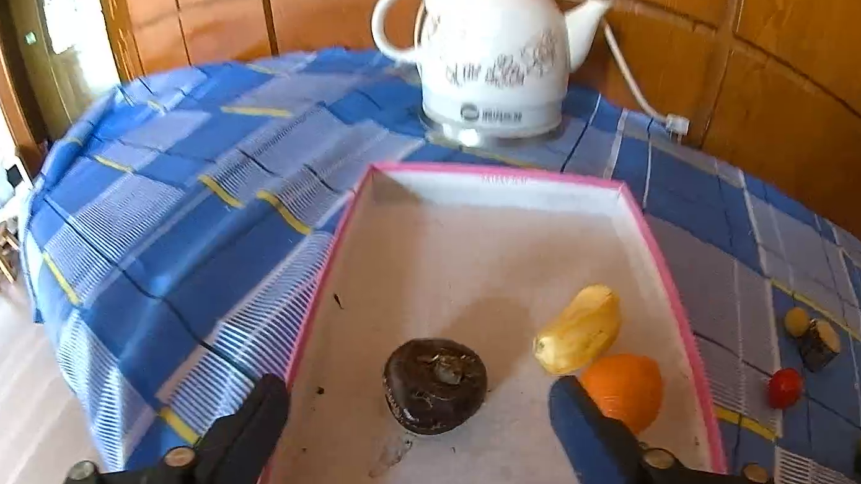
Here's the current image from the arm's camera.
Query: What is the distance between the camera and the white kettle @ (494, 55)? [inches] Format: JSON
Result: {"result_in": 10.8}
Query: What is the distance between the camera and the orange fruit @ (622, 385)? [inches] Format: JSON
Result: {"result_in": 5.1}
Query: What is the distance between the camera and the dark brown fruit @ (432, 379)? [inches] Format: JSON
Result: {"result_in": 5.9}
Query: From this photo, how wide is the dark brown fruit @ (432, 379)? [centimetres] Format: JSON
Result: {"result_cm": 4.3}
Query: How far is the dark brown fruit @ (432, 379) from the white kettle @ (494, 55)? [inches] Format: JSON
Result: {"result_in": 10.3}
